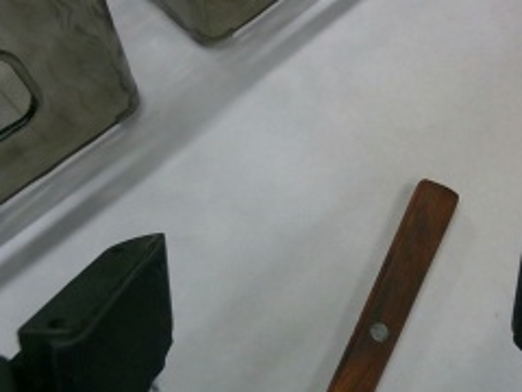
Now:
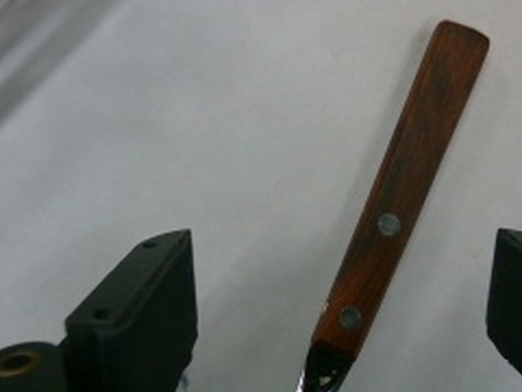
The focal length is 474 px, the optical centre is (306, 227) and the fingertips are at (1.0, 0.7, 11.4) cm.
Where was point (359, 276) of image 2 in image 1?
[354, 373]
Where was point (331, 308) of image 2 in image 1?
out of view
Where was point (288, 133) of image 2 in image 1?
[301, 254]
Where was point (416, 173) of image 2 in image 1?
[402, 292]
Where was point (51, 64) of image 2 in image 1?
[123, 189]
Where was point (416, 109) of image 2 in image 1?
[402, 243]
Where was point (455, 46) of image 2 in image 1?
[432, 198]
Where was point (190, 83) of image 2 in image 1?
[228, 211]
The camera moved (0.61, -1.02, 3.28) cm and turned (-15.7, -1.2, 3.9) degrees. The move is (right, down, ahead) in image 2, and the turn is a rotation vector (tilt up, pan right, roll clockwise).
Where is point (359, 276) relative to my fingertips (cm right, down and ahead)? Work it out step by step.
In image 1: (354, 373)
Lens distortion: small
Without the rotation = (354, 373) rotated by (15.7, 1.2, -3.9) degrees = (367, 235)
Disparity in y = 235 - 276 = -41 px
Pixels from centre = 235 - 227 = 8 px
Depth = (focal length * move down - pixels from centre * move ahead) / disparity = (474 * (-1.02) - 8 * 3.28) / (-41) = (-483.48 - 26.24) / (-41) = -509.72 / (-41) = 12.4 cm
Right of the camera = (x - centre x) * depth / focal length = (359 - 306) * 12.4 / 474 = 1.4 cm
Down from the camera = (y - centre y) * depth / focal length = (276 - 227) * 12.4 / 474 = 1.3 cm
From the fingertips = (right, down, depth) - fingertips = (1.4, 1.3, 12.4) - (1.0, 0.7, 11.4) = (0.4, 0.6, 1.0) cm
Between the fingers? maybe
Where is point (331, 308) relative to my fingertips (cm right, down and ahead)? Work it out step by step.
In image 1: out of view, so can't triangulate
Estimated depth: about 12.6 cm
Right of the camera = (x - centre x) * depth / focal length = (331 - 306) * 12.6 / 474 = 0.7 cm
Down from the camera = (y - centre y) * depth / focal length = (308 - 227) * 12.6 / 474 = 2.2 cm
From the fingertips = (right, down, depth) - fingertips = (0.7, 2.2, 12.6) - (1.0, 0.7, 11.4) = (-0.3, 1.5, 1.2) cm
Between the fingers? maybe
